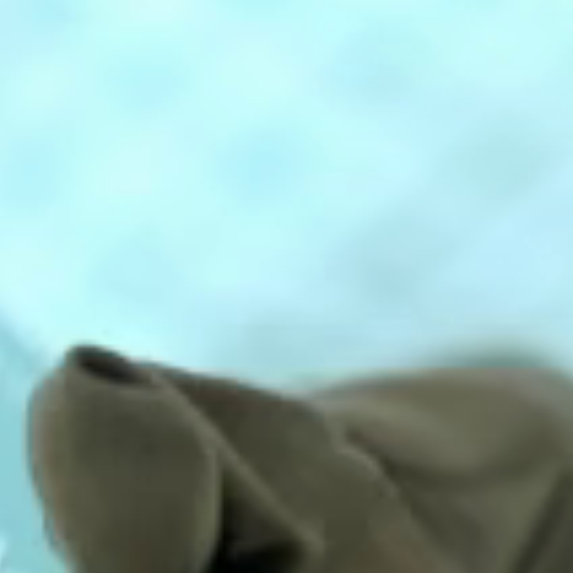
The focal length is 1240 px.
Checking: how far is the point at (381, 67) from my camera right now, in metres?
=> Approximately 0.589 m
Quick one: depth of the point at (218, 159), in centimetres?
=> Approximately 58.5 cm
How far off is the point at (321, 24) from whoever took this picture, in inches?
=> Approximately 23.8 in
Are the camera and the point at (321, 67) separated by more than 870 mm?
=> No
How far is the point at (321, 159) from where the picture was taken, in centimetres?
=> Approximately 57.5 cm
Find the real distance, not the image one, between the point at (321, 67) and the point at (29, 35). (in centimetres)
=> Approximately 15.9 cm
